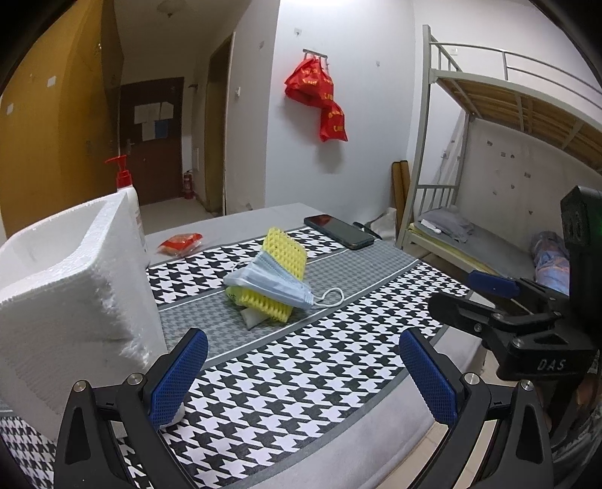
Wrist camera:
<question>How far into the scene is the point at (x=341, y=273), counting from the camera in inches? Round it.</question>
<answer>15</answer>
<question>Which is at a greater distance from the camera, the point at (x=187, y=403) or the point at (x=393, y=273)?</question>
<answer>point at (x=393, y=273)</answer>
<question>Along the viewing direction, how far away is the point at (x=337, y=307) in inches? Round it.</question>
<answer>12</answer>
